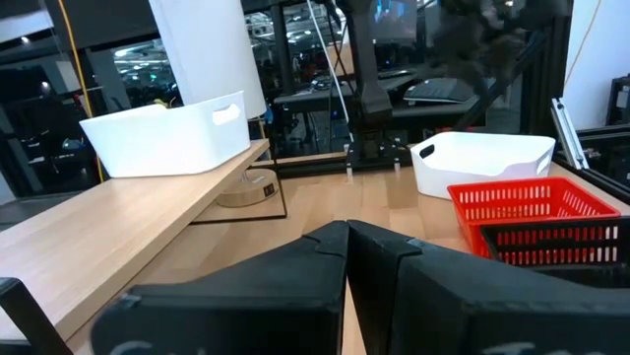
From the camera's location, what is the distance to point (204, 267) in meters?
0.502

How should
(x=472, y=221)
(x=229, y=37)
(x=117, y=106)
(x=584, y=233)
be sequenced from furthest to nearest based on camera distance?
(x=117, y=106), (x=229, y=37), (x=472, y=221), (x=584, y=233)

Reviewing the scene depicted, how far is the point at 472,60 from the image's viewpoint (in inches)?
17.38

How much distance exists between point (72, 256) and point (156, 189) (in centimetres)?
15.0

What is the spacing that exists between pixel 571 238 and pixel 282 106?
118.7cm

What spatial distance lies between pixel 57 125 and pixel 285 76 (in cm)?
245.7

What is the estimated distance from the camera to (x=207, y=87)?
1.974ft

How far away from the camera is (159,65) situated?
8.009 ft

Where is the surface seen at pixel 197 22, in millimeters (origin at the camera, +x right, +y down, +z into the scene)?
(-216, -285, 567)

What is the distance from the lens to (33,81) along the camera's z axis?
258.6 centimetres

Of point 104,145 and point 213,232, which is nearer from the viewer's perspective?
point 104,145

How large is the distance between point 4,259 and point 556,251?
54.3 cm

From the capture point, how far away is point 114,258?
0.236 meters

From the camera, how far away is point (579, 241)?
0.345 metres

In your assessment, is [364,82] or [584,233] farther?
[364,82]

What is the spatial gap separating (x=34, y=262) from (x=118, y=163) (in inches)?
10.40

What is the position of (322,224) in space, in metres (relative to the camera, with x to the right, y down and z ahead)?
(0.008, 0.077, 0.577)

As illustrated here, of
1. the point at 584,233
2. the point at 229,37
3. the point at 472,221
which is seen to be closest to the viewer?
the point at 584,233

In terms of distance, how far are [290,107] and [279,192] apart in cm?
66.9

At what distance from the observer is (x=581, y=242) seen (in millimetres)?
345

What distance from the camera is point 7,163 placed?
2.833 metres

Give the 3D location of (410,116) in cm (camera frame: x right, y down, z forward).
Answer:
(30.6, -21.2, 104.5)

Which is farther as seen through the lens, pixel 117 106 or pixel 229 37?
pixel 117 106
